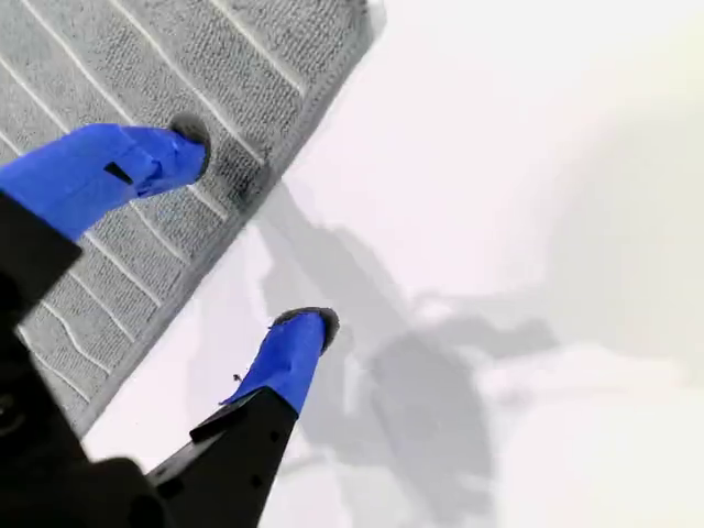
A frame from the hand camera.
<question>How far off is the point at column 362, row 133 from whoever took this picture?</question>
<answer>14.3 centimeters.</answer>
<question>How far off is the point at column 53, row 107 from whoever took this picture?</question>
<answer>18.4 centimeters.</answer>
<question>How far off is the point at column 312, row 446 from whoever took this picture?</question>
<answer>18.1 centimeters.</answer>
